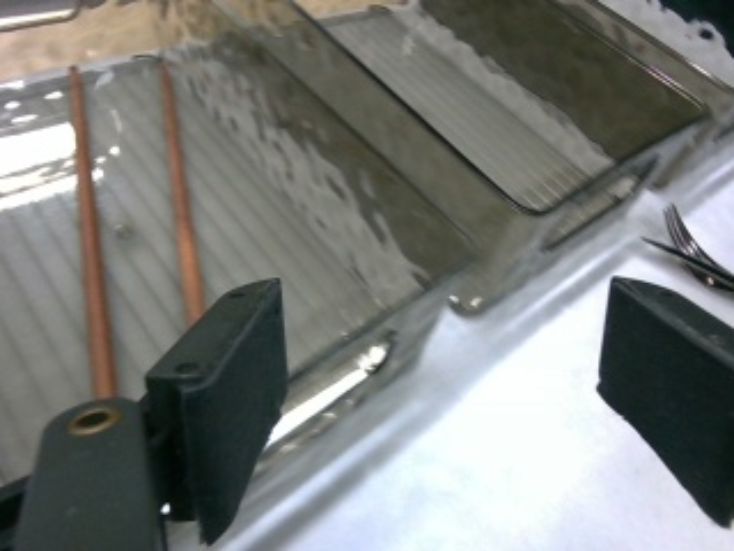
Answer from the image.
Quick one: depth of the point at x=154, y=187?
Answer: I'd estimate 25.7 cm.
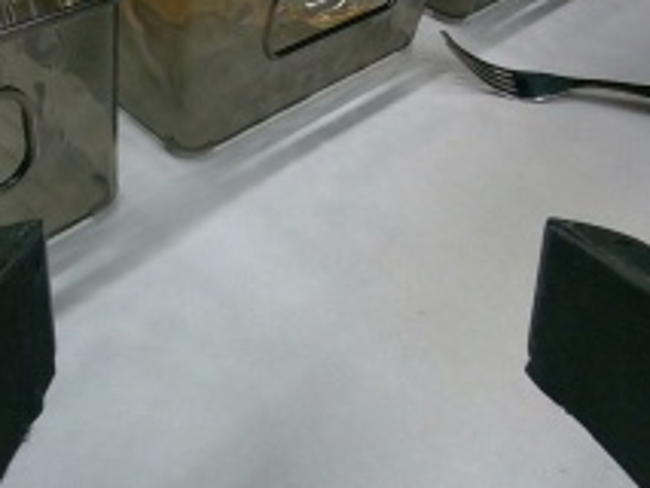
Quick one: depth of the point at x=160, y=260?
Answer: I'd estimate 20.3 cm.
